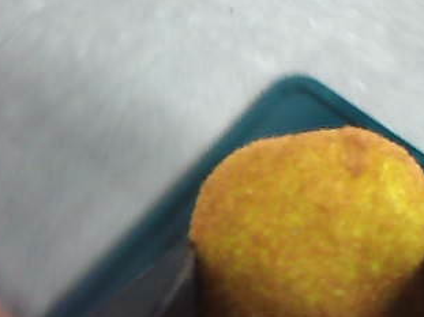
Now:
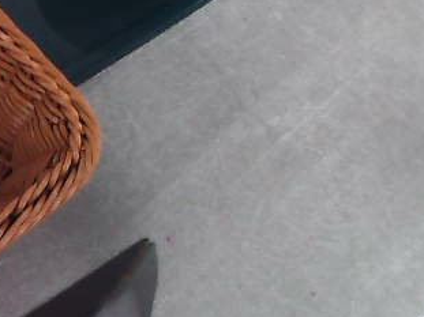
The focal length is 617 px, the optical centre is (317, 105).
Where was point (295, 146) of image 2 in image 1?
out of view
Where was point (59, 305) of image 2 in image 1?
on the gripper
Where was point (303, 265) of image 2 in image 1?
out of view
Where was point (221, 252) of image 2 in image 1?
out of view
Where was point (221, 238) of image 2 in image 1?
out of view
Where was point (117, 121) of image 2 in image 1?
out of view
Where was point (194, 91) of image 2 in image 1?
out of view
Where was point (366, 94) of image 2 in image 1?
out of view
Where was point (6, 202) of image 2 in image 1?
out of view
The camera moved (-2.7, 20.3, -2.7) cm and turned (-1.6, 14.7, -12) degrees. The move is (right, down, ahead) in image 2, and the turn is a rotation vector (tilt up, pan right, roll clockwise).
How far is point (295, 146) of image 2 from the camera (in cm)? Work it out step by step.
Same point in image 1: out of view, so can't triangulate
Depth ≈ 40.9 cm
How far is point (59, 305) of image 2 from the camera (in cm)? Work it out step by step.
Same point in image 1: it moves with the camera, so can't triangulate
Depth ≈ 9.4 cm
